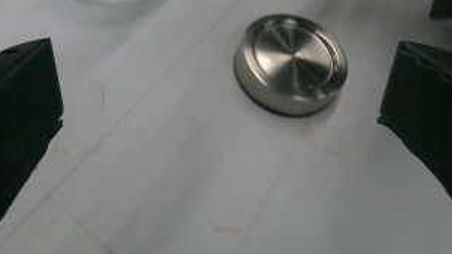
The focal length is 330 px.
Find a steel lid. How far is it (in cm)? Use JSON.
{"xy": [290, 59], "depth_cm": 21.1}
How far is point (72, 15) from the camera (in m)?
0.229
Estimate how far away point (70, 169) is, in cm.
17.0
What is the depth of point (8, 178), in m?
0.067
